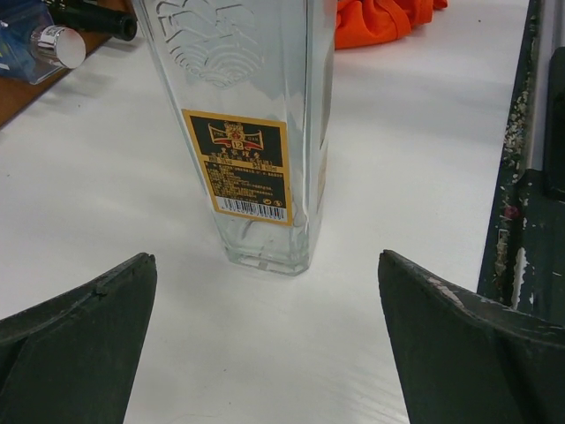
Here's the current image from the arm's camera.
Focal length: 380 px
Estimate depth: pixel 154,215. In millimetres, please. A rough figure will do. Number only.
Answer:
293
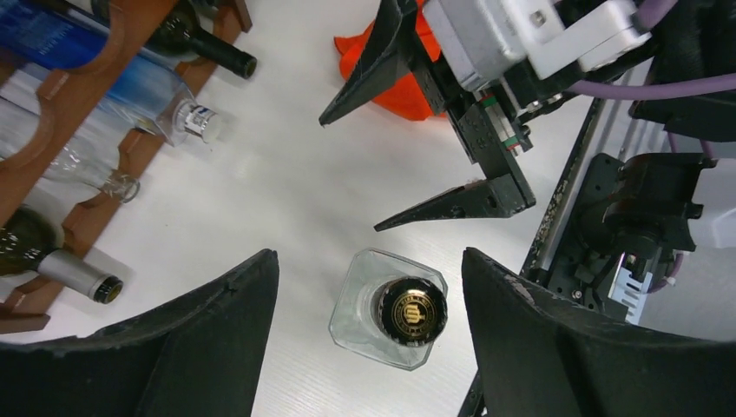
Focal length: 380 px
Estimate depth: pixel 98,213. In millimetres, please. A rough figure will do. Number only.
Answer:
396
